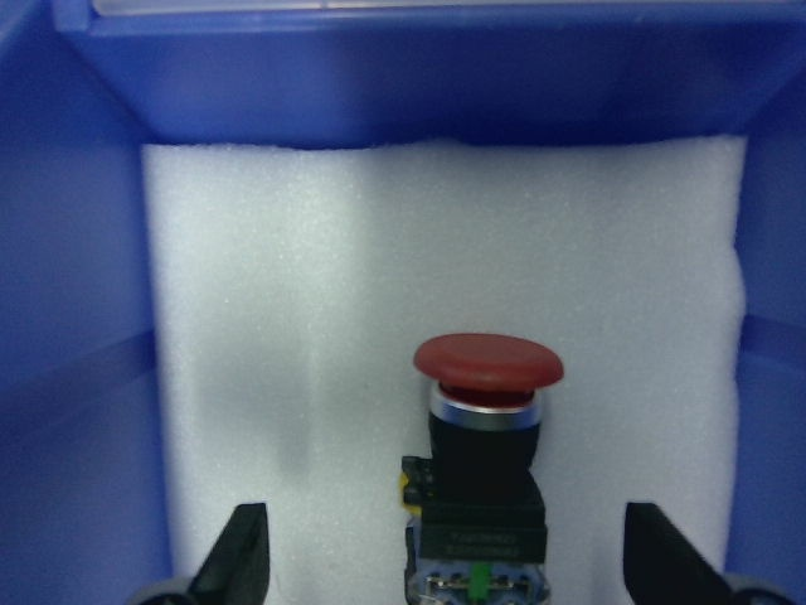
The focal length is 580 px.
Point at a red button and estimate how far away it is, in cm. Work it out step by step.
Position in the image: (469, 362)
Endpoints: (414, 364), (561, 362)
Apparent span = sqrt((561 - 414)**2 + (364 - 362)**2) = 147 px
True span ~ 4.1 cm
Depth = focal length * true span / apparent span = 580 * 4.1 / 147 = 16.2 cm
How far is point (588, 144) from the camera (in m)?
0.172
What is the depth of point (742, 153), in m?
0.172
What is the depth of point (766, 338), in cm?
16.6
